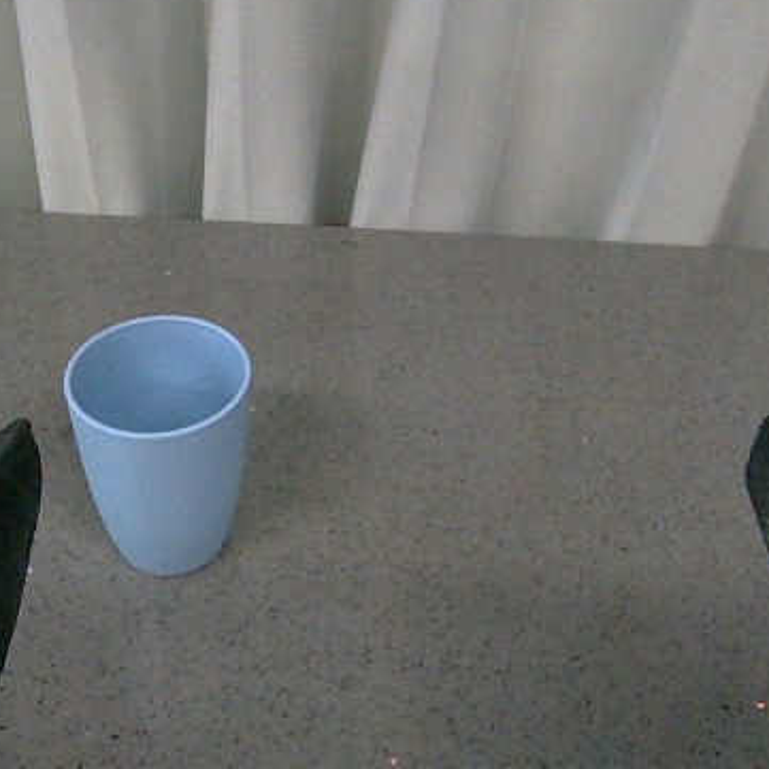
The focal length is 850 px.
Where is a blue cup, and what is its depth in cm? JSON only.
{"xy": [160, 437], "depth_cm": 33.0}
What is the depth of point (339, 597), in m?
0.390
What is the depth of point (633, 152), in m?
0.639
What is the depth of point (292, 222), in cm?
68.9
